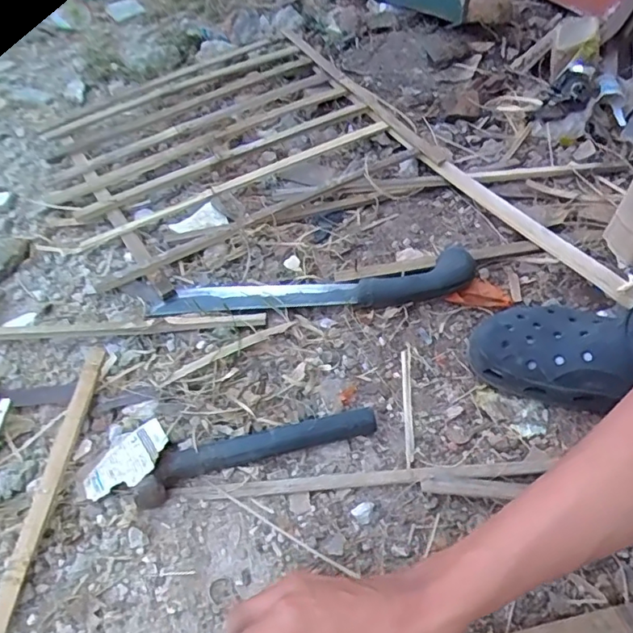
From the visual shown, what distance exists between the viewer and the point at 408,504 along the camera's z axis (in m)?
0.484

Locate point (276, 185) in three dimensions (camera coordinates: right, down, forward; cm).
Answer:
(-6.2, -20.3, 82.2)

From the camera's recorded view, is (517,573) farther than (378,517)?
No

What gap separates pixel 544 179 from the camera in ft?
2.514

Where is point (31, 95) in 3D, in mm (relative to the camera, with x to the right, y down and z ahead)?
(-521, -405, 976)

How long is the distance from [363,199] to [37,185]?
19.81 inches

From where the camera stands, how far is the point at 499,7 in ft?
3.144

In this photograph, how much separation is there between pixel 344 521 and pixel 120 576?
0.197 meters

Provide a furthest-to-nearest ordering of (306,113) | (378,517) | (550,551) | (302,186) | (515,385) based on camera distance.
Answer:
(306,113) > (302,186) > (515,385) > (378,517) > (550,551)

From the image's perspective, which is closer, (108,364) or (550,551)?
(550,551)

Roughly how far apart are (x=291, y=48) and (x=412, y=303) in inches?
26.43

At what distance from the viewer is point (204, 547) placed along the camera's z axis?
470 mm

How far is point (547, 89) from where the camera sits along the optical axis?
2.869 ft

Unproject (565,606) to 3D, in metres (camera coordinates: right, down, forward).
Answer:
(0.193, 0.225, 0.412)

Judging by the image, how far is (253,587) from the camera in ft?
1.474

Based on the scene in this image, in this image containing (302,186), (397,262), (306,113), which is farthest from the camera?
(306,113)

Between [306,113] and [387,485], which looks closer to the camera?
[387,485]

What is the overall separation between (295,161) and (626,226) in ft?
1.670

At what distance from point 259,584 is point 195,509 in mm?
87

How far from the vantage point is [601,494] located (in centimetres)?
34.2

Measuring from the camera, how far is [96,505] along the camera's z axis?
1.616 ft

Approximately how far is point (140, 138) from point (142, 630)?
71.6cm

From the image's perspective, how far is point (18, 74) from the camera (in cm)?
102.3
